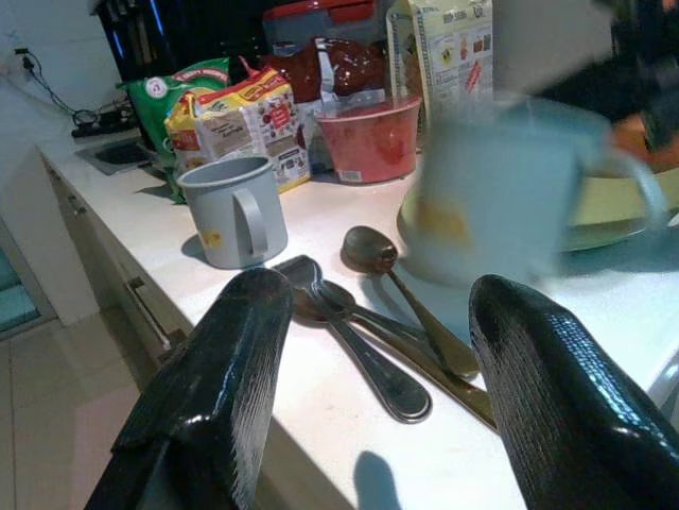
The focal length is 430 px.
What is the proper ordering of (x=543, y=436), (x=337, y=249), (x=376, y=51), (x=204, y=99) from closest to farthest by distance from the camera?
(x=543, y=436)
(x=337, y=249)
(x=204, y=99)
(x=376, y=51)

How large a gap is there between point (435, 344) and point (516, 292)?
158 mm

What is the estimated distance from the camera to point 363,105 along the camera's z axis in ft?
1.86

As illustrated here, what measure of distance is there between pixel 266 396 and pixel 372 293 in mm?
226

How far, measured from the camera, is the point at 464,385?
21.3 cm

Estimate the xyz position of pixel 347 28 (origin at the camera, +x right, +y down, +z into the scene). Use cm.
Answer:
(0.7, -32.0, 61.3)

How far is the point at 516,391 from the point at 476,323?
0.079 feet

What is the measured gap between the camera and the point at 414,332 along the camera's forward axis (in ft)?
0.83

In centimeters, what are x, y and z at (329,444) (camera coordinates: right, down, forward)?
(-0.6, 8.9, 19.8)

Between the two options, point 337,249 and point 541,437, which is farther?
point 337,249

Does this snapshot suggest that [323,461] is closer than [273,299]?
No

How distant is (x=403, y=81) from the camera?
0.57m

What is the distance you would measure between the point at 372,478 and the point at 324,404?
0.165ft

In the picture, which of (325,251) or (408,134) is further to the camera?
(408,134)

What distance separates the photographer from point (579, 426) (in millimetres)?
59

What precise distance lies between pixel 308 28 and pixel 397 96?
0.16 metres

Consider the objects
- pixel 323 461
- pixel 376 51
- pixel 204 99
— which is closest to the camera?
pixel 323 461

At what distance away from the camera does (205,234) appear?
0.37 m

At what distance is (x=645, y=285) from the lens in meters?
0.26

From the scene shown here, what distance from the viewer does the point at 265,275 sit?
95 millimetres

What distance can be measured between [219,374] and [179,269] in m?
0.36

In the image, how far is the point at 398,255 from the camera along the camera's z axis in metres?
0.34

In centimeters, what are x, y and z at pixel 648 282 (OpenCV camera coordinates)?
(18.7, 1.8, 26.1)
